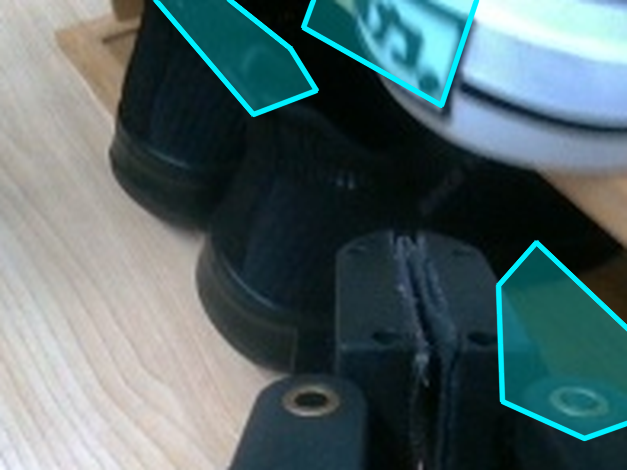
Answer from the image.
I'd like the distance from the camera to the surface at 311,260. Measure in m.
0.246 metres
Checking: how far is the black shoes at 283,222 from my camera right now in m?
0.243 metres
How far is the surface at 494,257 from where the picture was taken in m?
0.289 metres
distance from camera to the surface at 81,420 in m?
0.283 metres
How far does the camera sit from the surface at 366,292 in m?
0.094 metres
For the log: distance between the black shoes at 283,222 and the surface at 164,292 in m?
0.104 metres
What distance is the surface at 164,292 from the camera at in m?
0.323 metres
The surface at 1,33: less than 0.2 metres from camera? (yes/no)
no
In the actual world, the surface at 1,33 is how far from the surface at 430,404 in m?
0.429 metres
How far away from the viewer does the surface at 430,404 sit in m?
0.083 metres
